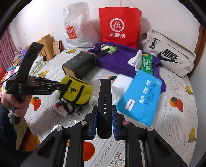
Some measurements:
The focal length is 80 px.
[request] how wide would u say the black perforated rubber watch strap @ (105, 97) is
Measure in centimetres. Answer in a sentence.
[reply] Edge to edge, the black perforated rubber watch strap @ (105, 97) spans 2.1 cm.
